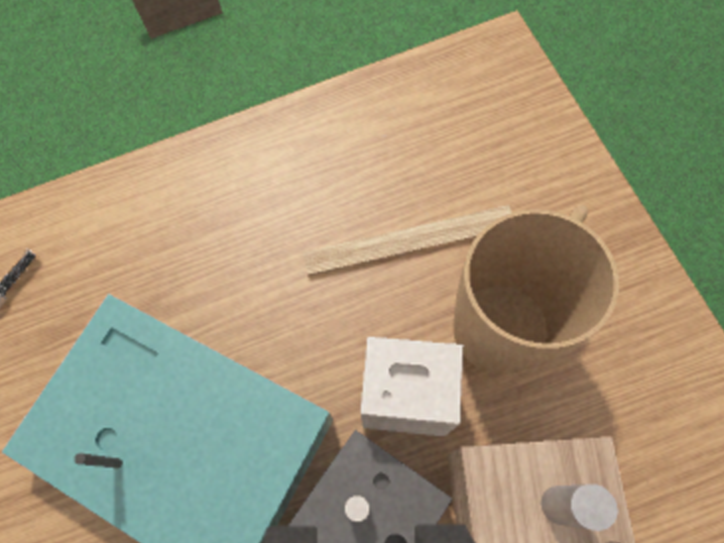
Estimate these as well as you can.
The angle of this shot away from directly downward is 23 deg.
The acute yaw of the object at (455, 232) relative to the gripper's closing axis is 11 deg.
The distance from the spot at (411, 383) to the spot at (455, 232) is 6.6 inches.
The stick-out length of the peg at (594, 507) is 2.2 inches.
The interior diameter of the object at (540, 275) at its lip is 3.4 inches.
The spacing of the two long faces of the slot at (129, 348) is 0.6 inches.
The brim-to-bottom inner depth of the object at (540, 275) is 4.3 inches.
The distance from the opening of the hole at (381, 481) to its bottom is 0.3 inches.
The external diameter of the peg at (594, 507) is 0.9 inches.
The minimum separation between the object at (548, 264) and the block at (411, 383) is 0.4 inches.
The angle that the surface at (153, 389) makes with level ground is 0 deg.
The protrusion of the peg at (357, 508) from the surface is 1.0 inches.
